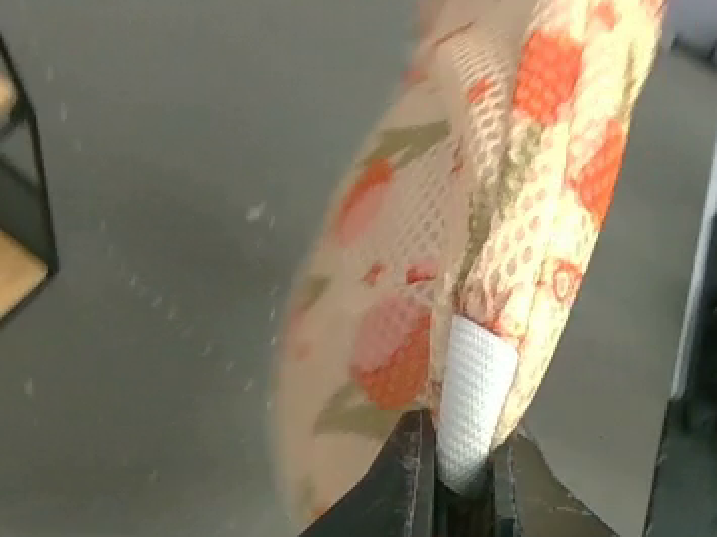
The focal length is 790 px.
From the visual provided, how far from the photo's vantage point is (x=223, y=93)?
52.9 cm

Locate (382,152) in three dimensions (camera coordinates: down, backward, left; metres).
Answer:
(-0.028, -0.194, -0.006)

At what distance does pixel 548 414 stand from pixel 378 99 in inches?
9.71

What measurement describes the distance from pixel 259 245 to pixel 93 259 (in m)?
0.09

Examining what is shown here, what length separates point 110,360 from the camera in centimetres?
44.4

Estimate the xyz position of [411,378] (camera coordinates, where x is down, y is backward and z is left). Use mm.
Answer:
(21, -149, -10)

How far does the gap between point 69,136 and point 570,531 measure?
459mm

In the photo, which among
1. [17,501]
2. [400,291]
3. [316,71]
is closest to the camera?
[400,291]

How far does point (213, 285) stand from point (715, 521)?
36.9 cm

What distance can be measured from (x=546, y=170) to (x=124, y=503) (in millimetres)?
353

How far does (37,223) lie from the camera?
15.69 inches

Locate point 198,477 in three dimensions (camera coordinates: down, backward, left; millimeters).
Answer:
(113, -432, 85)

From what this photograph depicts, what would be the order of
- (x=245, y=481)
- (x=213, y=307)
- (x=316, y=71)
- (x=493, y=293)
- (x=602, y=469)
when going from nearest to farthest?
1. (x=493, y=293)
2. (x=245, y=481)
3. (x=213, y=307)
4. (x=602, y=469)
5. (x=316, y=71)

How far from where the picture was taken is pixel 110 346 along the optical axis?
0.45m

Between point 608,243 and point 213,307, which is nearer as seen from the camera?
point 213,307

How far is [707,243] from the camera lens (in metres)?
0.60

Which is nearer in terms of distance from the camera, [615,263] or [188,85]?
[188,85]

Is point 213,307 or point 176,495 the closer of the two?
point 176,495

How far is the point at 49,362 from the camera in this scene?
435 mm

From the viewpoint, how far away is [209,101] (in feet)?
1.72

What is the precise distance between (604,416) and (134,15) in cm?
40.3

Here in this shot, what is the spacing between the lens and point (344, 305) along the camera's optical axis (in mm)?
183

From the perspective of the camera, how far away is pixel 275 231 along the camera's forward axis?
50.2cm
